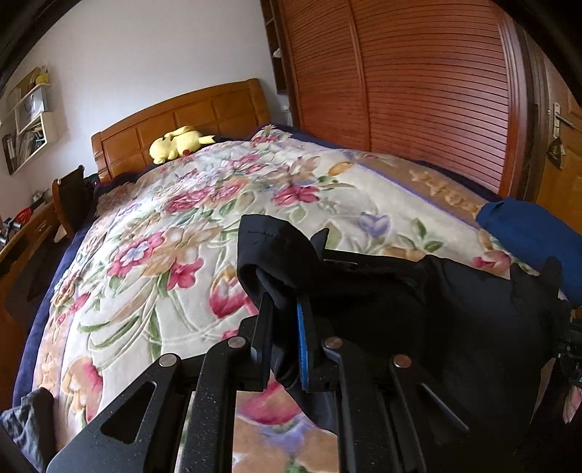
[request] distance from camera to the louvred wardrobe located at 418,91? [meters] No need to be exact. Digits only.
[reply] 0.54
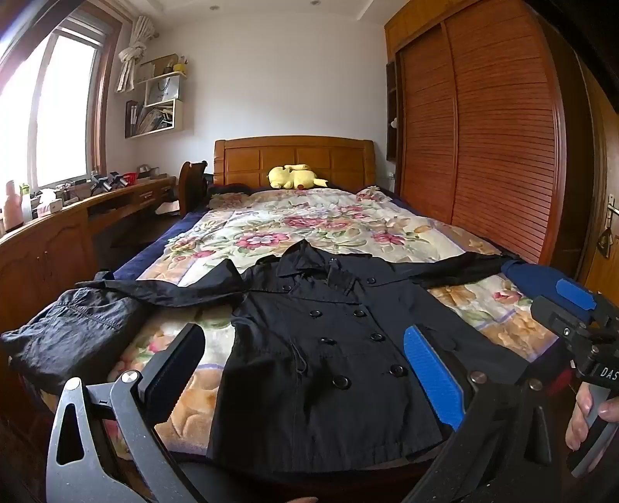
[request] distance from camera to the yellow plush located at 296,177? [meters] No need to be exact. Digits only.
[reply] 1.74
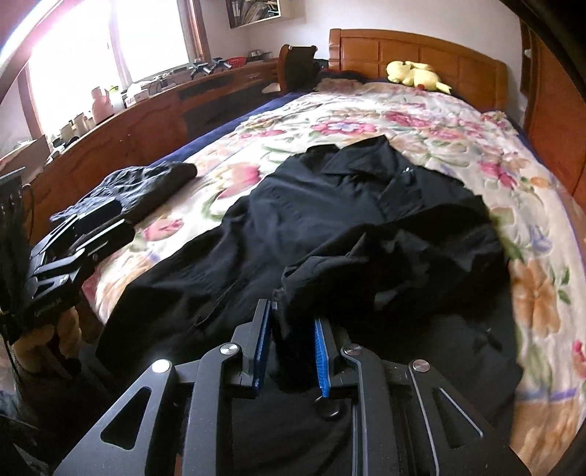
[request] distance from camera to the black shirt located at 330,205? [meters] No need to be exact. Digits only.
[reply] 0.33
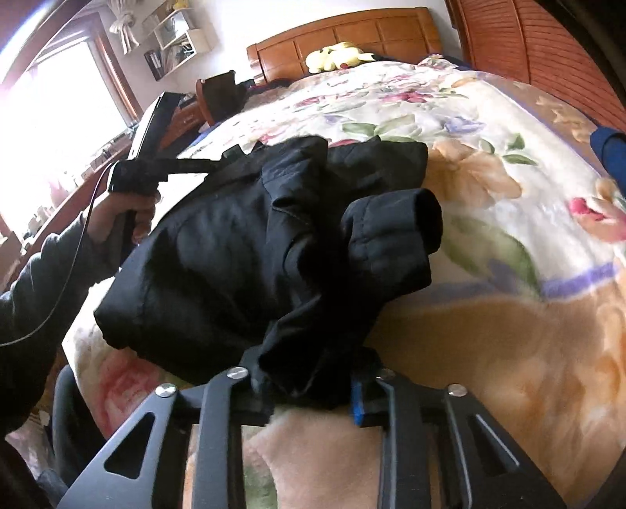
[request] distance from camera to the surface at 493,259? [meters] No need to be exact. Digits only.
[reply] 0.14
